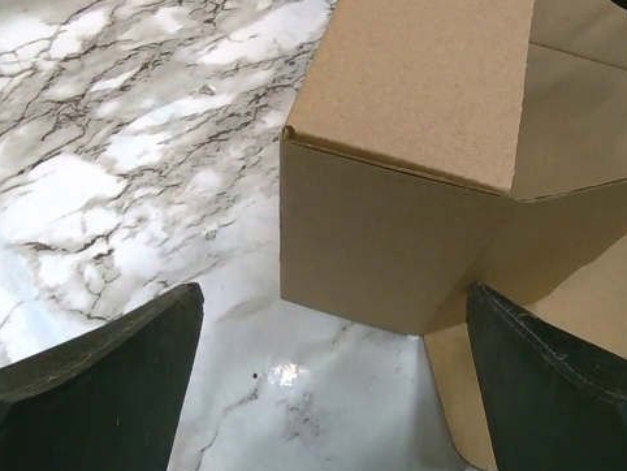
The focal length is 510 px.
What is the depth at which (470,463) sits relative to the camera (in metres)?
0.16

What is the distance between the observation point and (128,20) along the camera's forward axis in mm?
237

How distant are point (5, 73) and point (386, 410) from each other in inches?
7.89

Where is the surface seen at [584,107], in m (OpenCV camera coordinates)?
(0.136, -0.064, 0.244)

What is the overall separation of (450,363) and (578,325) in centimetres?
5.6

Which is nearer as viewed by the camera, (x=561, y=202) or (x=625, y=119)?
(x=561, y=202)

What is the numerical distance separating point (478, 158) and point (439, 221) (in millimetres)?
18

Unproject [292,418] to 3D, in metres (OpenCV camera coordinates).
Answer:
(-0.007, 0.059, 0.166)

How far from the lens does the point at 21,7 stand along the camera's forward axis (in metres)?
0.23

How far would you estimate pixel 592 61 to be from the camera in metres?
0.26

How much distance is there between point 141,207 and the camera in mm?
195

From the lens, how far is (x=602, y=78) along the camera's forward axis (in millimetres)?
255

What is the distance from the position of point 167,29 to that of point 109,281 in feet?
0.41

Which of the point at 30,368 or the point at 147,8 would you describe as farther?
the point at 147,8

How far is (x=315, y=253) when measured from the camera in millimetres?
143

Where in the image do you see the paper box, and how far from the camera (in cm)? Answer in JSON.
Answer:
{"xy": [416, 111], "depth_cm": 10.8}

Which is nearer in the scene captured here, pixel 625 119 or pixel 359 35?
pixel 359 35

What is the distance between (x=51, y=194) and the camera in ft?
0.64
